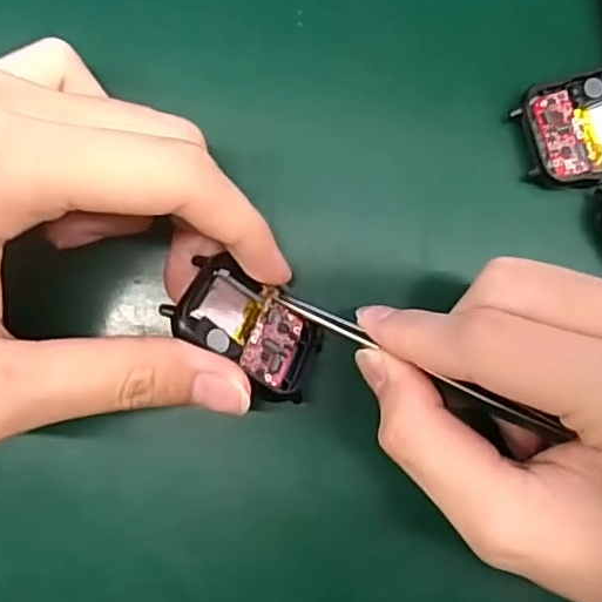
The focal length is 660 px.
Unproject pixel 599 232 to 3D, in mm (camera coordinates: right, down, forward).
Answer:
(106, -24, 219)

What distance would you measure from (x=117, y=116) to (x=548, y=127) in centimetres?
14.1

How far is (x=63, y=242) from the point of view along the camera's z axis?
0.687 feet

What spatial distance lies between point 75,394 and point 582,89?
190 millimetres

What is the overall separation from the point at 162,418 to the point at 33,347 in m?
0.065

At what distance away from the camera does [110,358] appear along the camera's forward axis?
0.583ft

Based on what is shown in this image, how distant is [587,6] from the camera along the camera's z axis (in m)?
0.232

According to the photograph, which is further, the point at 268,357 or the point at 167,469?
the point at 167,469

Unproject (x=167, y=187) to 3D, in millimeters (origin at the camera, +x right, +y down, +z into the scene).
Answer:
(-32, -28, 173)

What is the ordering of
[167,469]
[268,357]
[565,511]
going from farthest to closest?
[167,469]
[268,357]
[565,511]

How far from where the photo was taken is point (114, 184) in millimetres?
167

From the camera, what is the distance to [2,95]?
170mm

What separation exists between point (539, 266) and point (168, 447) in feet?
0.441

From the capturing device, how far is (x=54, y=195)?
160mm

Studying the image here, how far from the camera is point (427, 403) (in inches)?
7.20

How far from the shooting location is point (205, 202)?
17.9cm

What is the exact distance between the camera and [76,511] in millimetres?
218

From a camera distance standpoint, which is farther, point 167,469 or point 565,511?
point 167,469

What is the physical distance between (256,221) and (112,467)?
9.3 centimetres

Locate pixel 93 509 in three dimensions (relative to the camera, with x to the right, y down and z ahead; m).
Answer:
(-0.064, 0.066, 0.219)

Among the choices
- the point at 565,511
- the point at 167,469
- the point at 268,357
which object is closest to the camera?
the point at 565,511

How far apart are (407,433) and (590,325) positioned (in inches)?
2.27
